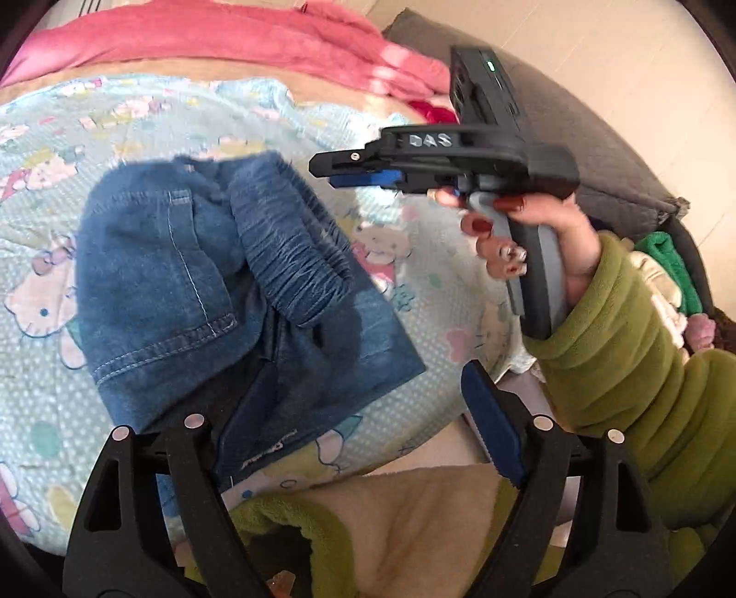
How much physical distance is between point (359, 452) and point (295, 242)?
0.132 m

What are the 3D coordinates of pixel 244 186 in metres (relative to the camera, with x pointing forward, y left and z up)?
(0.134, 0.066, 0.057)

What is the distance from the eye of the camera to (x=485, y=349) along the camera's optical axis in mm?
268

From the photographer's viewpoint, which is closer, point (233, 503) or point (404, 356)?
point (233, 503)

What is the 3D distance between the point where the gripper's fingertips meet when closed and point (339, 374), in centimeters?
3.6

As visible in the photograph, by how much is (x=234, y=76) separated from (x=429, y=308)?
57.5cm

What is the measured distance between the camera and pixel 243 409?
0.263 feet

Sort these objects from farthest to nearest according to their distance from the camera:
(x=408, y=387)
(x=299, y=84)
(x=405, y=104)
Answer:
(x=405, y=104)
(x=299, y=84)
(x=408, y=387)

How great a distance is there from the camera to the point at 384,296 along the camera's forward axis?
20.2cm

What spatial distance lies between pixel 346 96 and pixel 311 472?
81.4 centimetres

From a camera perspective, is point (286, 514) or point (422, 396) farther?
point (422, 396)

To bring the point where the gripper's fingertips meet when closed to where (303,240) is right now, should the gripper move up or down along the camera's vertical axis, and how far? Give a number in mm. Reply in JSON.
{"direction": "up", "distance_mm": 61}

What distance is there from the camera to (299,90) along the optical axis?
49.3cm

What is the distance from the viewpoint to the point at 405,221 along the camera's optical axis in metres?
0.312

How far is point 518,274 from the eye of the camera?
6.57 inches

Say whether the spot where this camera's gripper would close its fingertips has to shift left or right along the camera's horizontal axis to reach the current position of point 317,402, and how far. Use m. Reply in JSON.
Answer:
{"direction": "left", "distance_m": 0.027}

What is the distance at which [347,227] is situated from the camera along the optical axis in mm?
247

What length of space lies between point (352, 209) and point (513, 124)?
0.583 ft

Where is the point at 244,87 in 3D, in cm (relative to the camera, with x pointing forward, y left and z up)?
(35.4, 20.9, 35.0)

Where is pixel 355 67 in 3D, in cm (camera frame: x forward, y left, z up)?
(77.9, 4.3, 80.9)

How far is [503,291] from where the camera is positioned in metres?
0.333

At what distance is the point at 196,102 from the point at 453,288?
0.412m

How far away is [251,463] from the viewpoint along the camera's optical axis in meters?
0.110

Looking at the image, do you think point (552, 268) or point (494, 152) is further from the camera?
point (552, 268)

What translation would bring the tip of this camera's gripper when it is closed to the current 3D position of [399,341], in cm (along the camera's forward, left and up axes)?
(5.2, -2.1, 0.3)

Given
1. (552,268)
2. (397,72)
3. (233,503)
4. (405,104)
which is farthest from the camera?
(405,104)

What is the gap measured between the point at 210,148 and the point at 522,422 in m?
0.324
